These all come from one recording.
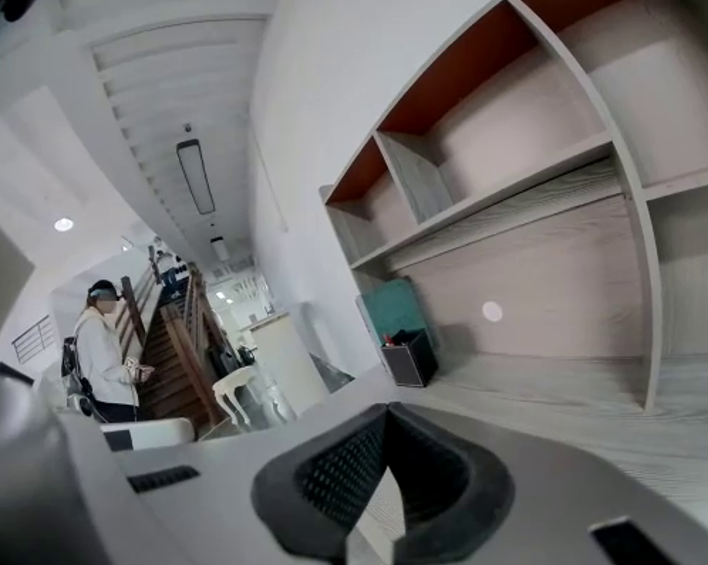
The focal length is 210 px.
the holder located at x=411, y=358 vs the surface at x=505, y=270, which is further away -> The holder located at x=411, y=358
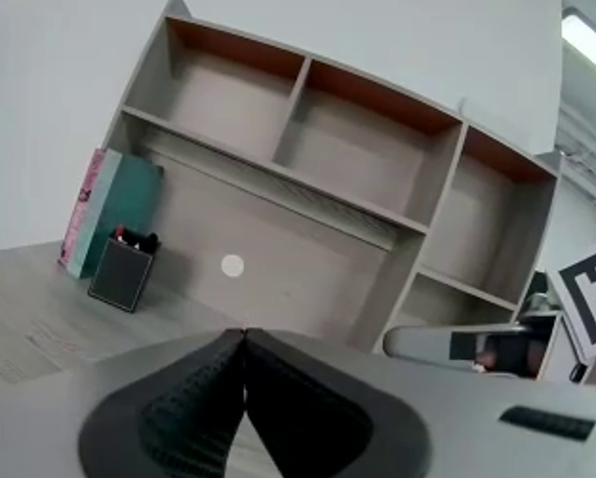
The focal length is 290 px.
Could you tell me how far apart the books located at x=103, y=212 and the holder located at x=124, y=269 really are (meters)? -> Approximately 0.112 meters
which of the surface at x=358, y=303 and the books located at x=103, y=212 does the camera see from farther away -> The surface at x=358, y=303
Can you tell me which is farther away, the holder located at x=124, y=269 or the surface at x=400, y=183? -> The surface at x=400, y=183
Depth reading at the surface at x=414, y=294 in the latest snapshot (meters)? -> Approximately 0.646 meters
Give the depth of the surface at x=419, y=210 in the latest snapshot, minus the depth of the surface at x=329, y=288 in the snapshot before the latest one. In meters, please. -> -0.701 meters
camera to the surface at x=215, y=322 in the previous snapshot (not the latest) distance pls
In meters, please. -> Approximately 3.629 meters
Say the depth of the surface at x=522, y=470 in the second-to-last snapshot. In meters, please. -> Approximately 0.154 meters
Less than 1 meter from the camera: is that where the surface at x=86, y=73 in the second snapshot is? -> Yes
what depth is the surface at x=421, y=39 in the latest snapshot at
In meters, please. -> Approximately 0.572 meters
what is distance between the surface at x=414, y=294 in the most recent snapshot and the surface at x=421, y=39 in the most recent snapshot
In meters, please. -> Approximately 0.588 meters
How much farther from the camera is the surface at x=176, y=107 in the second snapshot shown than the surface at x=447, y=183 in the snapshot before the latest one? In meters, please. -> 0.150 meters
